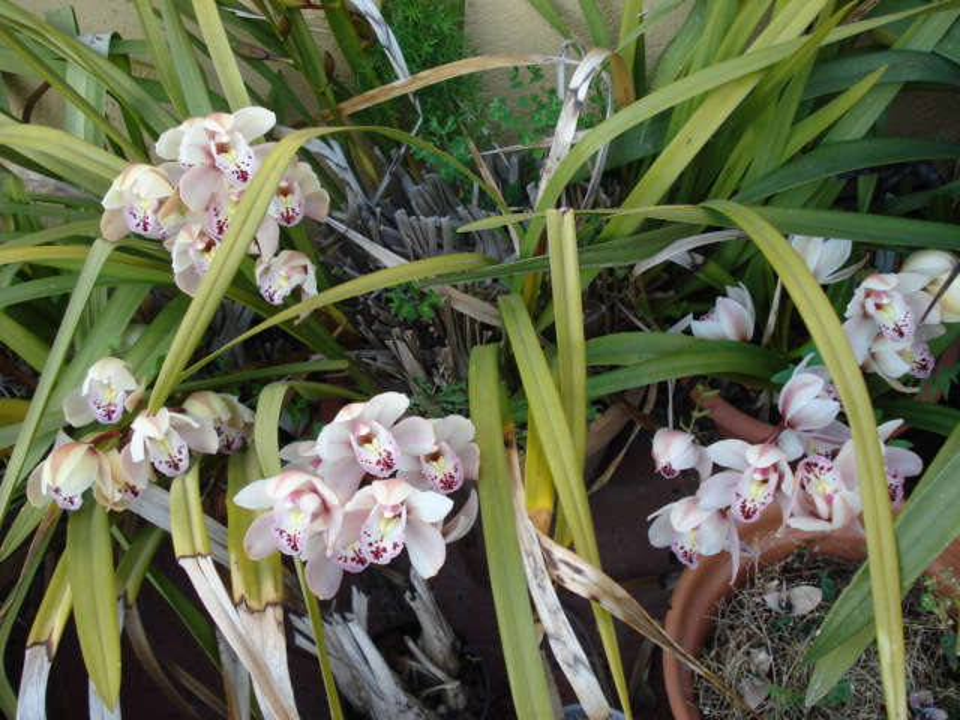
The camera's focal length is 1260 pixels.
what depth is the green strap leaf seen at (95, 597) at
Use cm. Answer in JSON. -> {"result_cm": 89.1}
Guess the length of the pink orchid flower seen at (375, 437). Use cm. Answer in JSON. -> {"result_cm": 7.8}
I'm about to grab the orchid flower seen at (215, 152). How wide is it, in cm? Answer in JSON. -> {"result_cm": 7.7}
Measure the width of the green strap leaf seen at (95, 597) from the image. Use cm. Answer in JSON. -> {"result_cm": 3.0}
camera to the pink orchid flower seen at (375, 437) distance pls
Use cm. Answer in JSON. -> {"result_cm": 83.6}
